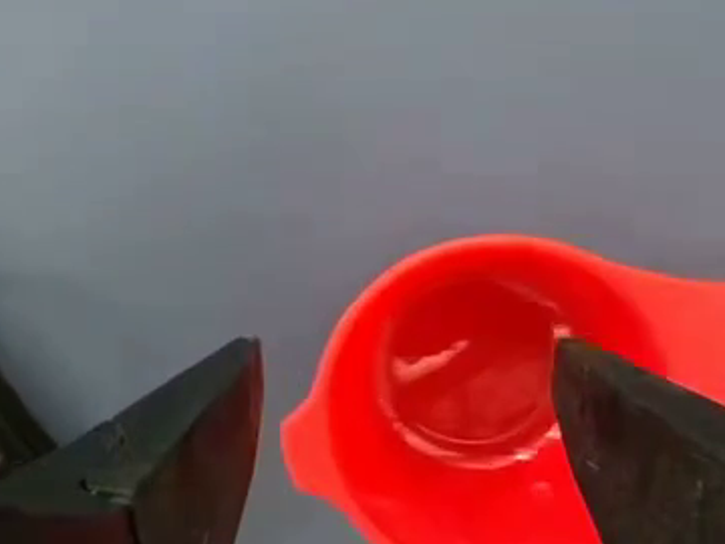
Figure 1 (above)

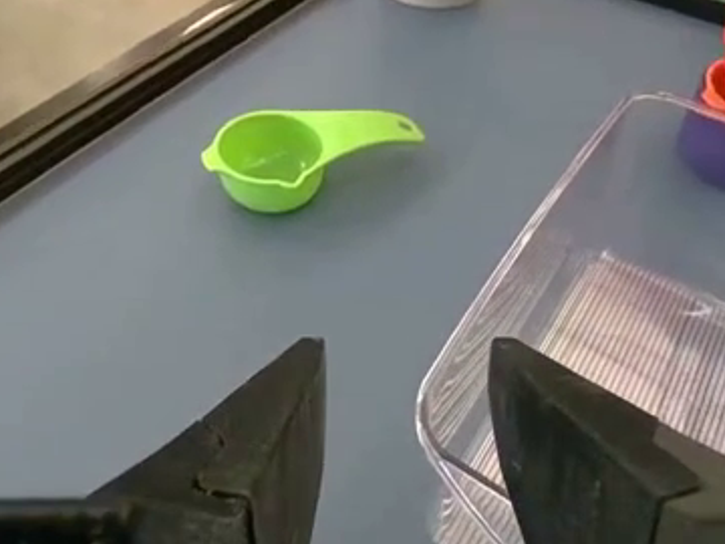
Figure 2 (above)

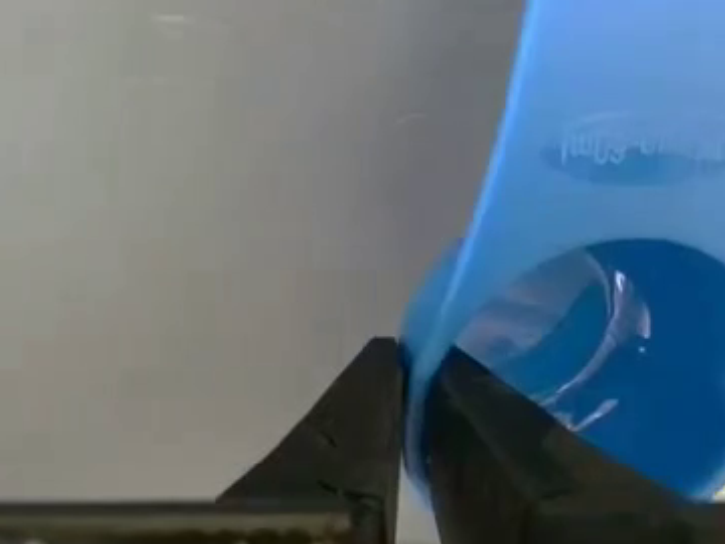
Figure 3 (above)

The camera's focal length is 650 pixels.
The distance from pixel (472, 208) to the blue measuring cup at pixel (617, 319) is 49 millimeters.
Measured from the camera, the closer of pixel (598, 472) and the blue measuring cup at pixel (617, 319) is pixel (598, 472).
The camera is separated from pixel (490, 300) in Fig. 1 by 179 millimeters.
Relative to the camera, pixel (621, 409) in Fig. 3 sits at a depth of 113 millimeters.
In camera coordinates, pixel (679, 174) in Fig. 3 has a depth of 85 millimeters.
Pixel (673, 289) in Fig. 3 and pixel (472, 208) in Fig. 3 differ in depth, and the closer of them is pixel (673, 289) in Fig. 3.
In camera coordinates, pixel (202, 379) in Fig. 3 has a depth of 163 millimeters.
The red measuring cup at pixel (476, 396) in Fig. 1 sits 184 millimeters from the camera.
